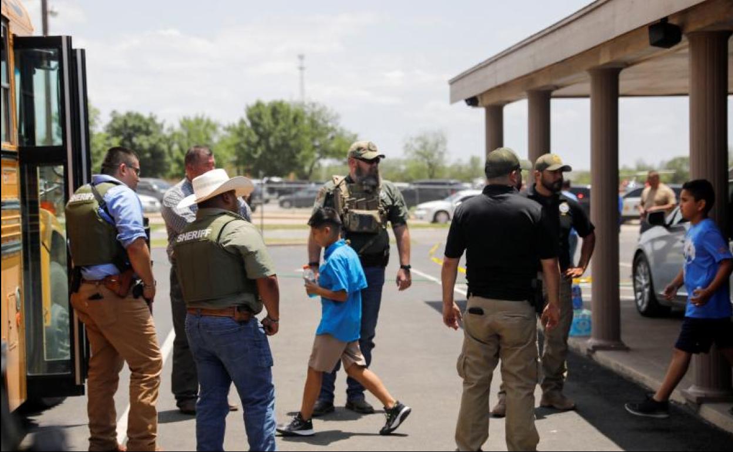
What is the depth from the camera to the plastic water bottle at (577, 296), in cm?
1023.8
